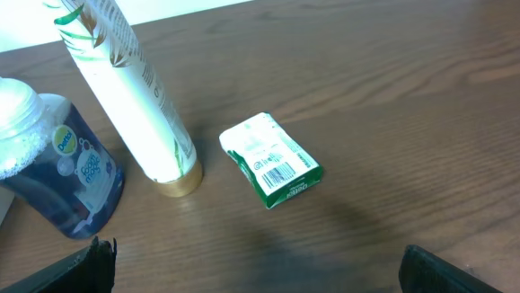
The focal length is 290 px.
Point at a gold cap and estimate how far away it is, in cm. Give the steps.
Position in the image: (178, 188)
Opposite edges: (162, 194), (202, 171)
Size in the image = √((202 − 162)² + (194 − 171)²) = 46 px
Actual size ≈ 4.1 cm
Distance from the camera = focal length × actual size ÷ size in the image = 290 × 4.1 ÷ 46 = 25.8 cm
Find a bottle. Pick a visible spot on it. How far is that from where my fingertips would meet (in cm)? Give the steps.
Where the fingertips would meet: at (255, 267), depth ≈ 9.5 cm
Bottle: at (41, 156), depth ≈ 19.8 cm
Ahead = object depth − fingertip depth = 19.8 − 9.5 = 10.3 cm
Right of the fingertips ≈ -14.7 cm
Down from the fingertips ≈ -3.7 cm
Distance = √(ahead² + right² + down²) = √(10.3² + (-14.7)² + (-3.7)²) = 18.3 cm
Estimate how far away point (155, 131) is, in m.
0.212
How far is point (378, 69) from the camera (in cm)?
35.4
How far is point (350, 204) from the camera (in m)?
0.240
